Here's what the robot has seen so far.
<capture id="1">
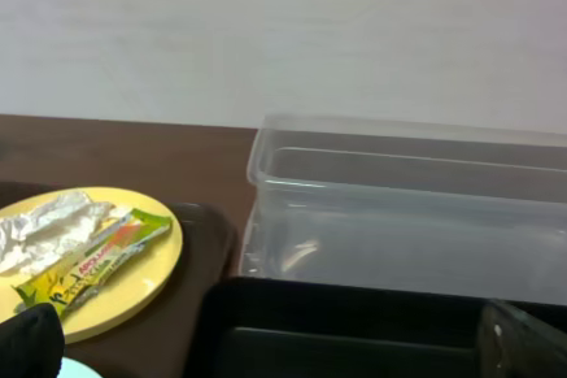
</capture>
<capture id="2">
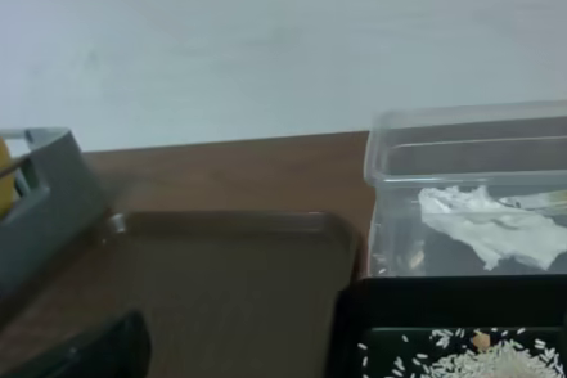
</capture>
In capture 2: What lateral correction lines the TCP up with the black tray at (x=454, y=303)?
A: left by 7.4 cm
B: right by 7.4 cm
B: right by 7.4 cm
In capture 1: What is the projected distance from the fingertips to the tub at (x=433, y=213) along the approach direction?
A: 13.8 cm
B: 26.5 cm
B: 26.5 cm
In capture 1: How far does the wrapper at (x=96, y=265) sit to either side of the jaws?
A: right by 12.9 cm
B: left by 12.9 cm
B: left by 12.9 cm
